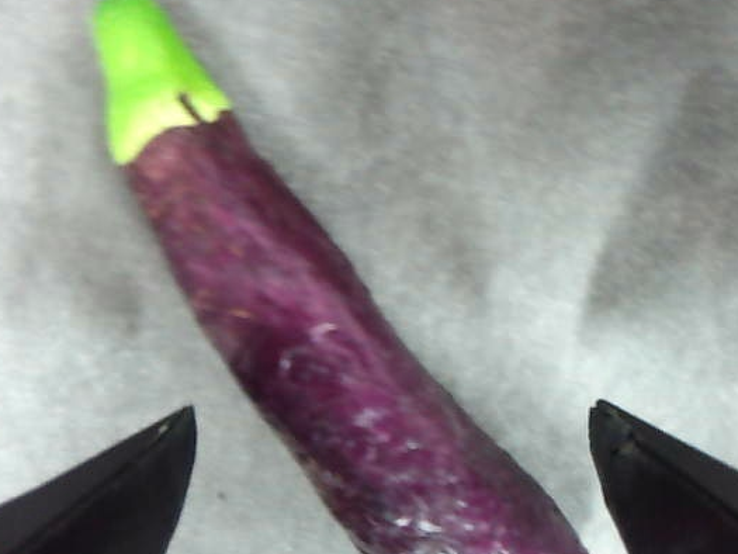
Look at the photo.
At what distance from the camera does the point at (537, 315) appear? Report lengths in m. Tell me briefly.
In this image, the depth of the point at (537, 315) is roughly 0.160m.

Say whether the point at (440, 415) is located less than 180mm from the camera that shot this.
yes

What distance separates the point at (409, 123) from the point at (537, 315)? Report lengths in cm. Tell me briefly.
Between the point at (409, 123) and the point at (537, 315), the distance is 5.7cm.

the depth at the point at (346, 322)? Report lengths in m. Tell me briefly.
From the viewpoint of this photo, the point at (346, 322) is 0.123m away.

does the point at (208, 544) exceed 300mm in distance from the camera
no

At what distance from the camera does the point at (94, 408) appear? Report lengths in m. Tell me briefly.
The camera sees the point at (94, 408) at a depth of 0.163m.

